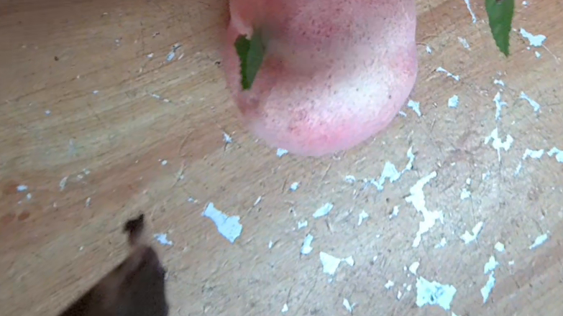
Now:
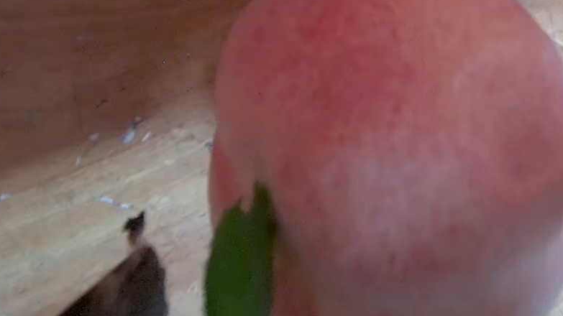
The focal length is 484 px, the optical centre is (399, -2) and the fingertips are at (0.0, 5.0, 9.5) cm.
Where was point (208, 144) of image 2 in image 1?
[217, 61]
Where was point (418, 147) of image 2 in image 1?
out of view
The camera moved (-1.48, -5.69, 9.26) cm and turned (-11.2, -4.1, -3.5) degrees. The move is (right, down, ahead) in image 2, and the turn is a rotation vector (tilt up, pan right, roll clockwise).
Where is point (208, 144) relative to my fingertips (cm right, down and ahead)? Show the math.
Same point in image 1: (217, 61)
Lens distortion: small
With the camera's turn undone = (217, 61) rotated by (11.2, 4.1, 3.5) degrees = (256, -44)
Disparity in y = -44 - 144 = -188 px
Pixels from centre = -44 - (-2) = -42 px
Depth = (focal length × move down - pixels from centre × move ahead) / disparity = (484 × (-5.69) - (-42) × 9.26) / (-188) = (-2753.96 - (-388.92)) / (-188) = -2365.04 / (-188) = 12.6 cm
Right of the camera ≈ -5.0 cm
Down from the camera ≈ 3.6 cm
From the fingertips = (right, down, depth) - fingertips = (-5.0, 3.6, 12.6) - (0.0, 5.0, 9.5) = (-5.0, -1.4, 3.1) cm
Between the fingers? no
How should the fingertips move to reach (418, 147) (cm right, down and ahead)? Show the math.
Same point in image 1: out of view, so can't triangulate
Depth ≈ 6.8 cm
Right of the camera = (x - centre x) × depth / focal length = (418 - 399) × 6.8 / 484 = 0.3 cm
Down from the camera = (y - centre y) × depth / focal length = (147 - (-2)) × 6.8 / 484 = 2.1 cm
From the fingertips = (right, down, depth) - fingertips = (0.3, 2.1, 6.8) - (0.0, 5.0, 9.5) = (0.3, -2.9, -2.7) cm
Between the fingers? no
